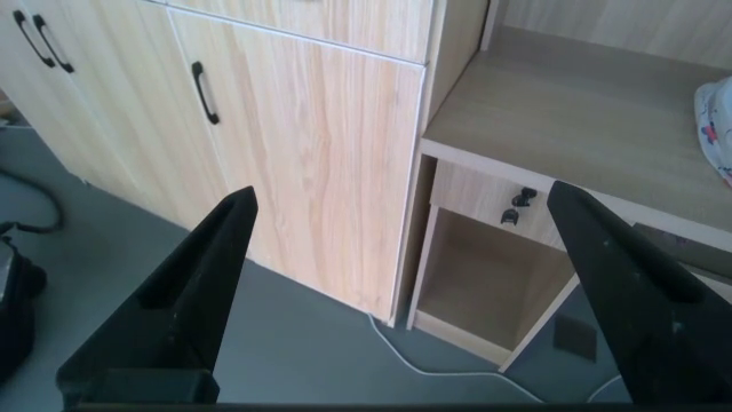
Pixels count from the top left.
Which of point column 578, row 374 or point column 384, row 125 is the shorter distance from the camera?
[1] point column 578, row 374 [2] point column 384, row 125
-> 2
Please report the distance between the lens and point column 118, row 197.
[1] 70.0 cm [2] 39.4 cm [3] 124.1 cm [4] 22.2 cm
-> 3
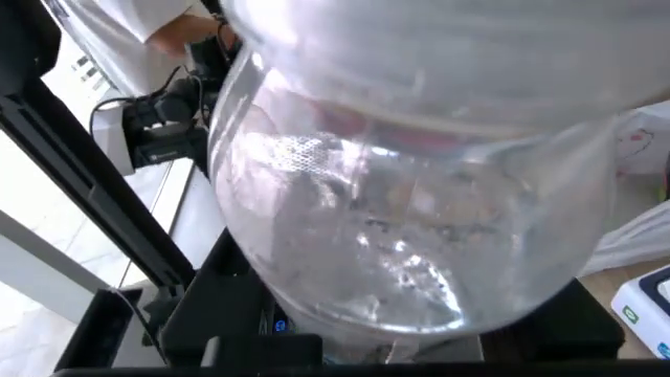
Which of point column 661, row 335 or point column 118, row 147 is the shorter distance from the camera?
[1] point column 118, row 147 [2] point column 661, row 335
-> 2
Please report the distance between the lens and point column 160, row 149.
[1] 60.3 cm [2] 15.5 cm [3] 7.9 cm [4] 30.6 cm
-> 1
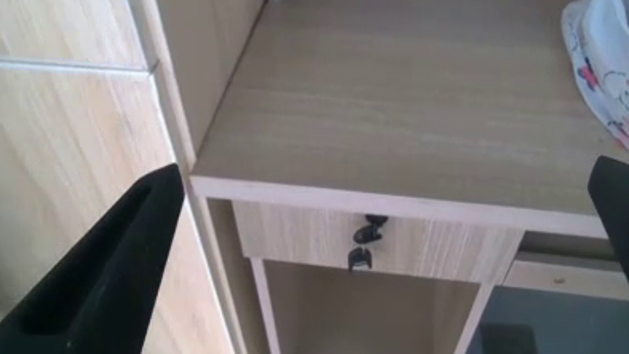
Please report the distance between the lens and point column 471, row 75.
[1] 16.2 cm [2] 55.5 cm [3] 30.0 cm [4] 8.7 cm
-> 2
